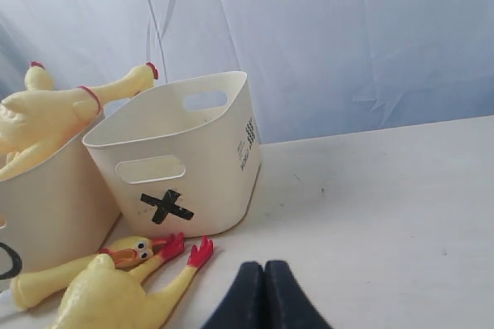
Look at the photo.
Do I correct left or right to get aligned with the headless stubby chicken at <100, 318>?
Left, I think.
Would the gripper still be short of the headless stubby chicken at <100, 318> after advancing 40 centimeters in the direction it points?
Nope
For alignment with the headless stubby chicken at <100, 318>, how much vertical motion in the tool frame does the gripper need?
About 14.9 centimeters down.
